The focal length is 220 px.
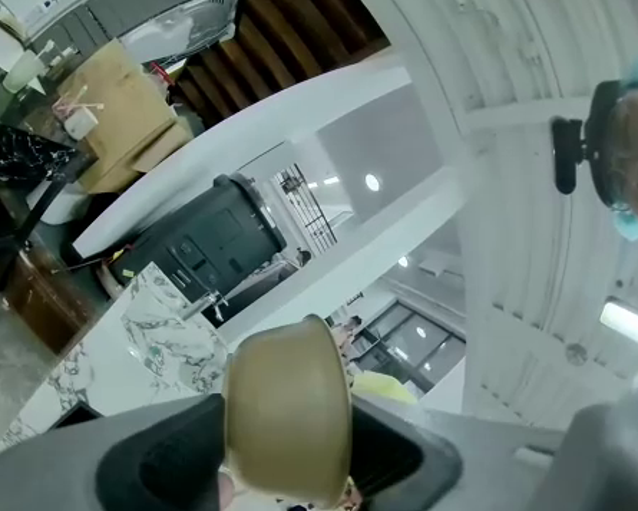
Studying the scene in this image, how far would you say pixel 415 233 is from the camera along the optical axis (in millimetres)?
1229

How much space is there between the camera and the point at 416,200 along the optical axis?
1274 mm

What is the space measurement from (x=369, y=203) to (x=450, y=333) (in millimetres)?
4304

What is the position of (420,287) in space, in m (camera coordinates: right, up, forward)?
(3.079, -0.899, 6.322)

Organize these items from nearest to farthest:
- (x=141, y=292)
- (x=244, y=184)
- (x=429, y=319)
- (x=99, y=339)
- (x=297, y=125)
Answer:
(x=99, y=339)
(x=141, y=292)
(x=244, y=184)
(x=297, y=125)
(x=429, y=319)

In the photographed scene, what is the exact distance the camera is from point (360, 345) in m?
6.743

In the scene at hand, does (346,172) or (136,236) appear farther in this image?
(346,172)

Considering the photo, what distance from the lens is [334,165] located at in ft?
18.755

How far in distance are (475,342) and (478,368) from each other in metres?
0.529

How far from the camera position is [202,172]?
3.963ft

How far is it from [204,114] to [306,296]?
2.487 m

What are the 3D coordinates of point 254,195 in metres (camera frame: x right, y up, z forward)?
(-0.330, 0.320, 1.101)

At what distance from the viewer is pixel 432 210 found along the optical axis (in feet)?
4.128

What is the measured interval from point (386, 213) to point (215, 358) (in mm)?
1211

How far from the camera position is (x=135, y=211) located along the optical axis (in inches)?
33.09

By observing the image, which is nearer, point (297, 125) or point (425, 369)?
point (297, 125)

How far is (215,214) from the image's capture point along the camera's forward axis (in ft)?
3.483
